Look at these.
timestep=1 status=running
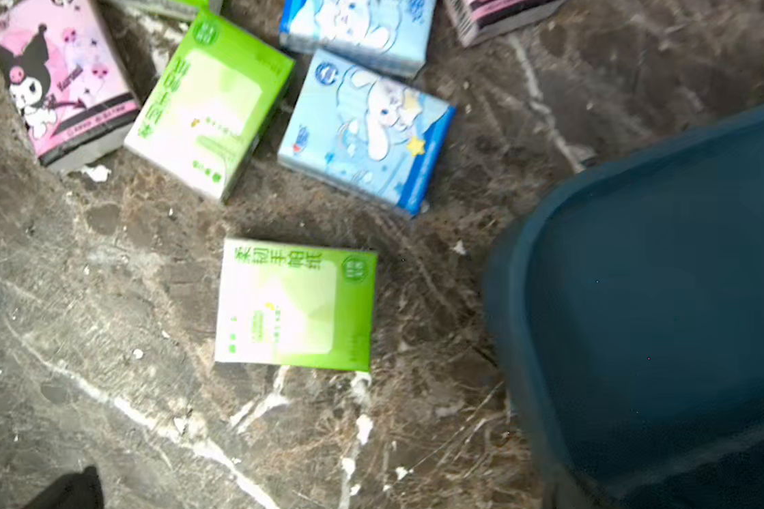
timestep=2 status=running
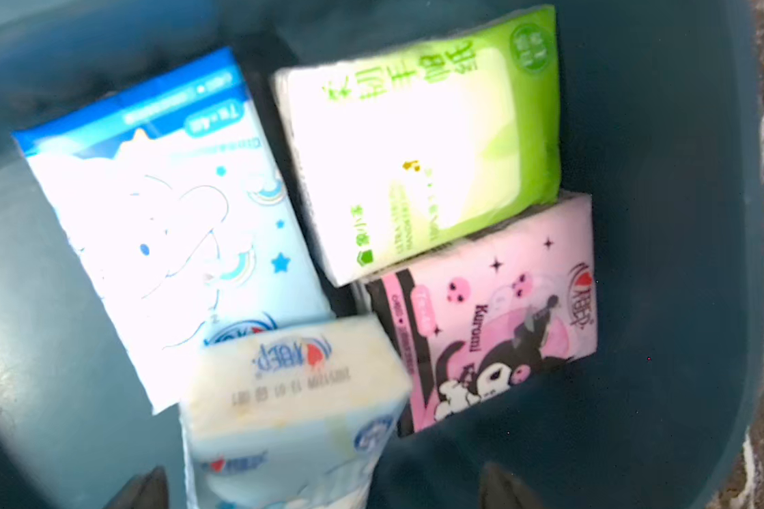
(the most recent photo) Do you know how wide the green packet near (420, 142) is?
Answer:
The green packet near (420, 142): about 4.9 cm.
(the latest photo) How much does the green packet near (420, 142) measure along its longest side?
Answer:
That's around 7.3 cm.
